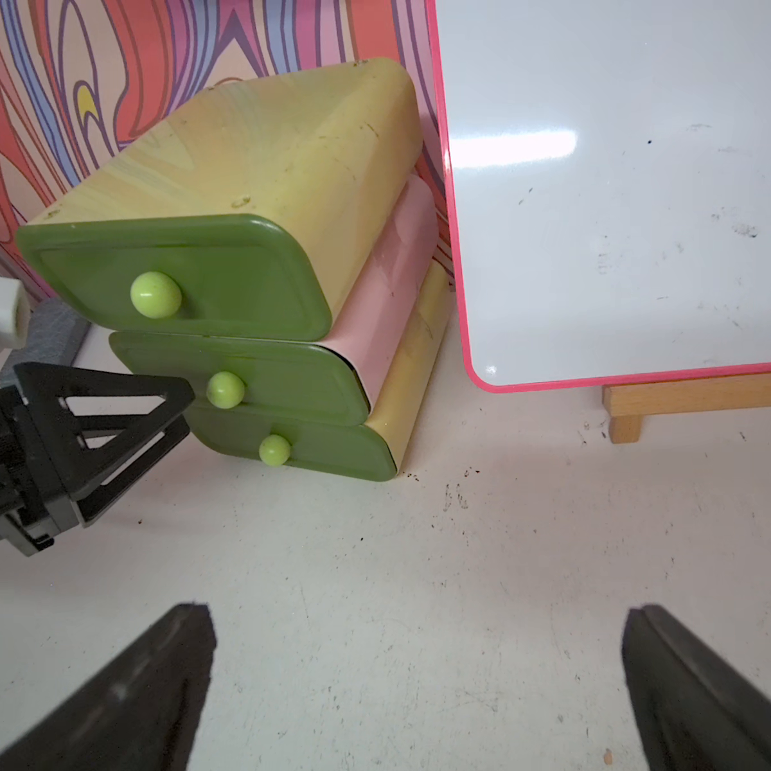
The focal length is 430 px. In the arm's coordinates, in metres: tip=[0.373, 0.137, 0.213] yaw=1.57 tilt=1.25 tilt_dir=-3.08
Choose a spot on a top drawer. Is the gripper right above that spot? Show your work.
Top drawer: at (242, 207)
Where the gripper would land: (490, 757)
Gap right in the image ≈ -0.086 m
Gap up in the image ≈ 0.168 m
Image right, in the arm's axes = (cos(yaw), sin(yaw)) = (cos(1.57), sin(1.57)) = (0.001, 1.000)
Image up, in the arm's axes = (-sin(yaw), cos(yaw)) = (-1.000, 0.001)
Move = gap right · image right + gap up · image up = -0.086 · (0.001, 1.000) + 0.168 · (-1.000, 0.001) = (-0.168, -0.086) m
Target = tip + move = (0.373, 0.137) + (-0.168, -0.086) = (0.205, 0.051) m
Length of the move = √((-0.168)² + (-0.086)²) = 0.189 m
Lined up (within 0.02 m)? 0.189 ≥ 0.02, so no
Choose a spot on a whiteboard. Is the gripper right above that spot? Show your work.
Whiteboard: at (748, 186)
Where the gripper would land: (490, 757)
Gap right in the image ≈ 0.195 m
Gap up in the image ≈ 0.243 m
Image right, in the arm's axes = (cos(yaw), sin(yaw)) = (cos(1.57), sin(1.57)) = (0.001, 1.000)
Image up, in the arm's axes = (-sin(yaw), cos(yaw)) = (-1.000, 0.001)
Move = gap right · image right + gap up · image up = 0.195 · (0.001, 1.000) + 0.243 · (-1.000, 0.001) = (-0.243, 0.195) m
Target = tip + move = (0.373, 0.137) + (-0.243, 0.195) = (0.130, 0.332) m
Length of the move = √((-0.243)² + 0.195²) = 0.312 m
Lined up (within 0.02 m)? 0.312 ≥ 0.02, so no
